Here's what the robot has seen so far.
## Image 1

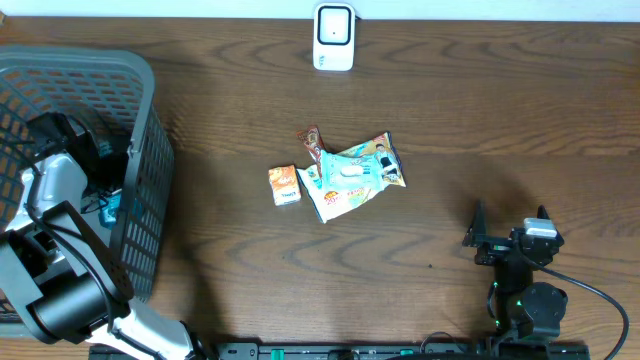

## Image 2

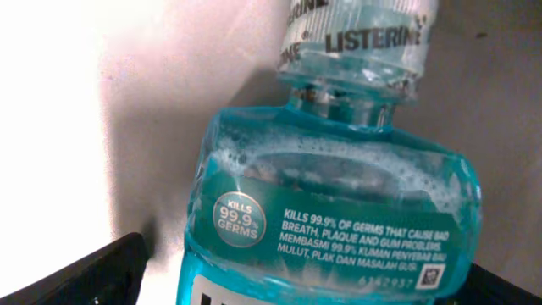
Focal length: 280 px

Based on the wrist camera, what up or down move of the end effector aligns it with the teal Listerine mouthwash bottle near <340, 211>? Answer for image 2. up 0.036 m
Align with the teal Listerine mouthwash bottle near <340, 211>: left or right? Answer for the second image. right
